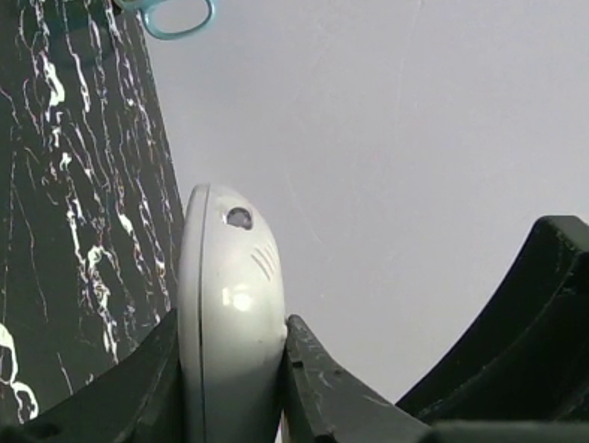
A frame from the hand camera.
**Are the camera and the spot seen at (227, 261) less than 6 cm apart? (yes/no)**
No.

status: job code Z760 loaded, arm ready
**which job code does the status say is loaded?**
the loaded job code is Z760.

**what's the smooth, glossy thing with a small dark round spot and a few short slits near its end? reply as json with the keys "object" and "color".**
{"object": "rounded plastic device", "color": "white"}

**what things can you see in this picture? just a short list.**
white plastic device, black gripper parts, black marbled surface, light grey surface, blue looped handle

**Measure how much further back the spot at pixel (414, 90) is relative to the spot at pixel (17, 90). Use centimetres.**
The depth gap between the spot at pixel (17, 90) and the farther spot at pixel (414, 90) is 34.7 cm.

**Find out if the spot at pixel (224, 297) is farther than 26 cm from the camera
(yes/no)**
No.

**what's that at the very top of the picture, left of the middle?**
a light blue looped handle

